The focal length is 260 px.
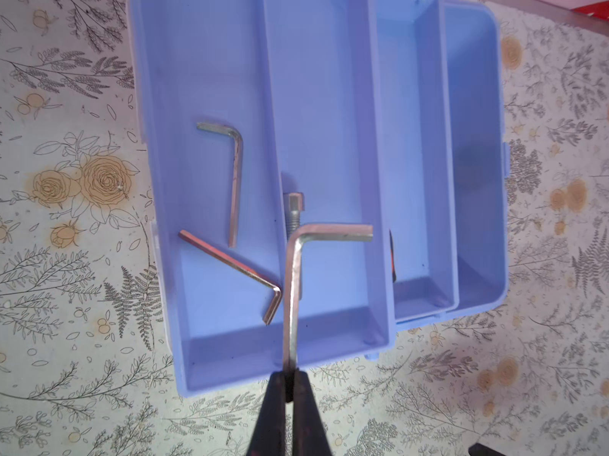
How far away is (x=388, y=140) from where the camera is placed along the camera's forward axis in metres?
0.215

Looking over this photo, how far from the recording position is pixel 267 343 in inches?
5.90

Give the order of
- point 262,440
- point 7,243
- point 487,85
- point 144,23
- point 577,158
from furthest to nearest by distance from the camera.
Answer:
point 577,158 > point 487,85 > point 7,243 > point 144,23 > point 262,440

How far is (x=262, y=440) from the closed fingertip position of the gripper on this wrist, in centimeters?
3.2

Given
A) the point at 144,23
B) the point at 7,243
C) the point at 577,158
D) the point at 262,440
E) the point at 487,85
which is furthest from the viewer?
the point at 577,158

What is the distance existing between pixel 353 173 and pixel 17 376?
0.317m

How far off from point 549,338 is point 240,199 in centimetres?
49.6

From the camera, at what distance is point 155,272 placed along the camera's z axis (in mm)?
232

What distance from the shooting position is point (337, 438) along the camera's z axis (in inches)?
11.35

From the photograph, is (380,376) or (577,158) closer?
(380,376)

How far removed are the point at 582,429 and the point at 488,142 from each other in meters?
0.476

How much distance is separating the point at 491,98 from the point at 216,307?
31.0cm

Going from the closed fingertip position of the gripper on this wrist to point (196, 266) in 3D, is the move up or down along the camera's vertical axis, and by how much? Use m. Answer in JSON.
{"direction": "up", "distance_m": 0.034}

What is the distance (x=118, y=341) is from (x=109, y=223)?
4.01 inches

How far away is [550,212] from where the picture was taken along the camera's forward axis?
1.277 ft

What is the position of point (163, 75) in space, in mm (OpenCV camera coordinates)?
(-74, -74, 131)

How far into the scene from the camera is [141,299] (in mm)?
228

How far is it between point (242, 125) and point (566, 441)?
0.625 m

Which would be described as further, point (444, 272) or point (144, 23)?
point (444, 272)

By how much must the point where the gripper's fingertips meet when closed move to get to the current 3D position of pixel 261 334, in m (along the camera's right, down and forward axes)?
(-0.020, 0.006, 0.059)

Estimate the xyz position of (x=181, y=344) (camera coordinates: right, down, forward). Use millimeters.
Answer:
(-62, 55, 123)

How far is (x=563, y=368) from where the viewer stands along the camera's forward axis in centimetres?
40.1

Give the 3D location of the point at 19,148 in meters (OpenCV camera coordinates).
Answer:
(-0.238, -0.063, 0.201)

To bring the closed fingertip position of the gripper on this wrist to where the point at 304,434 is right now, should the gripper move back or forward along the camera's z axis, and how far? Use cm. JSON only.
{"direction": "back", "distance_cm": 2.9}

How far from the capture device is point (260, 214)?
150 millimetres

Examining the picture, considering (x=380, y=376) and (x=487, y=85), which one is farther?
(x=380, y=376)

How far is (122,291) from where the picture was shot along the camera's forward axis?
0.733 ft
